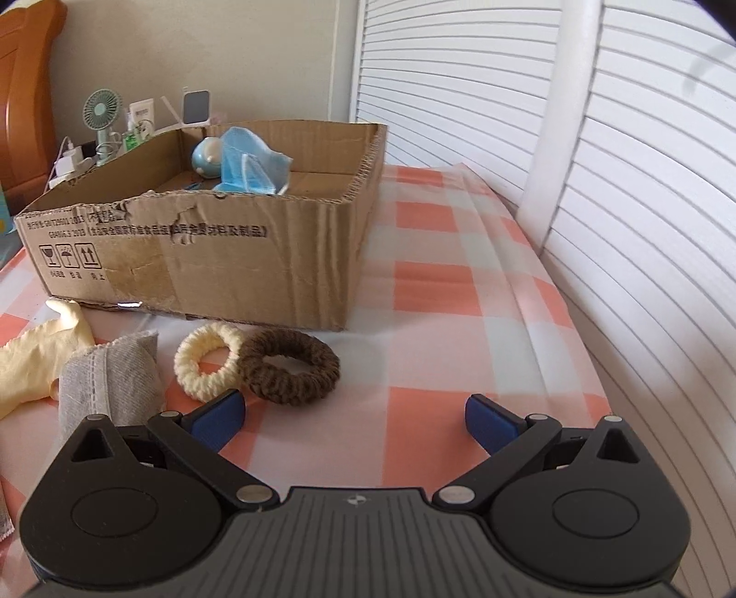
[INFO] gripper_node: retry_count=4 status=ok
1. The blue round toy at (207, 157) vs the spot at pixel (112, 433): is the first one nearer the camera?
nope
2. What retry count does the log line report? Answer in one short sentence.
The log line reports a retry count of 4.
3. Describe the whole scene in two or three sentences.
A table with a checked cloth holds an open cardboard box, with a light blue face mask and a round object inside it. In front of the box are two ring-shaped hair ties, a small grey fabric item and a pale yellow item, with the black gripper at the bottom of the view. Behind are a small green fan, a plain wall and white slatted panels.
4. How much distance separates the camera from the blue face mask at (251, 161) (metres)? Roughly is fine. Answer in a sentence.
From the viewpoint of this photo, the blue face mask at (251, 161) is 0.20 meters away.
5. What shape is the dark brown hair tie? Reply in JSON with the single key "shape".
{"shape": "ring"}
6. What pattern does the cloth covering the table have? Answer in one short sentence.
The cloth has a checked pattern in white and orange-pink.
